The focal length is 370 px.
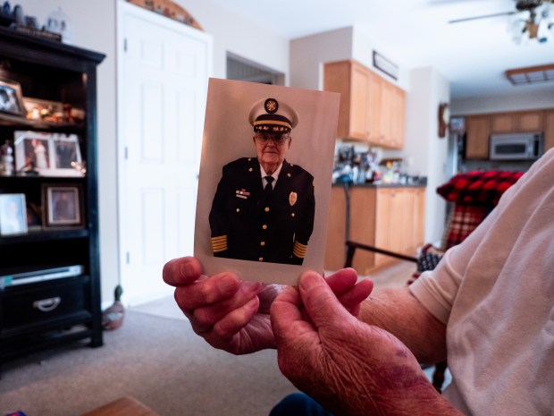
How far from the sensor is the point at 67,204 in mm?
2111

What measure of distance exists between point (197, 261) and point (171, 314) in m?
2.38

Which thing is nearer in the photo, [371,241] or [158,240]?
[158,240]

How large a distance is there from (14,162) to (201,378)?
1.50m

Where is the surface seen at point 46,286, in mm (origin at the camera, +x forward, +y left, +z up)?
(1965, 1223, -418)

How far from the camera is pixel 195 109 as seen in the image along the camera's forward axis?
134 inches

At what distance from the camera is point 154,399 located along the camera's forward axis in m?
1.65

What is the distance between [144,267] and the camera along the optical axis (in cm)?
306

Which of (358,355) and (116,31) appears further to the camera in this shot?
(116,31)

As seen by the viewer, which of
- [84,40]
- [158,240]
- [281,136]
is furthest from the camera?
[158,240]

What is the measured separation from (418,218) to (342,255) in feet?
6.13

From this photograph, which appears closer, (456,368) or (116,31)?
(456,368)

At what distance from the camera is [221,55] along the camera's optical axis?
3.65 meters

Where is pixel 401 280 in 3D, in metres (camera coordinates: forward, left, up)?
(3.87, -1.31, -0.76)

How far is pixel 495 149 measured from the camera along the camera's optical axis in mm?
6895

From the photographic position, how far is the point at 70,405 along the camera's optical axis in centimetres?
160

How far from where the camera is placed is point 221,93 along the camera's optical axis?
0.54 meters

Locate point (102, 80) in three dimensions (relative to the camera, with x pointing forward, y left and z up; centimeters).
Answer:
(268, 127, 93)

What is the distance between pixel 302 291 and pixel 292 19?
4107 millimetres

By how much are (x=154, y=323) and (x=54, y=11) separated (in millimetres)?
2102

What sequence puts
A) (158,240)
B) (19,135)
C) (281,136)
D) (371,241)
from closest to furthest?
1. (281,136)
2. (19,135)
3. (158,240)
4. (371,241)

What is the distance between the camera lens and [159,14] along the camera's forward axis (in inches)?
119

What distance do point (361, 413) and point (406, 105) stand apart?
600 cm
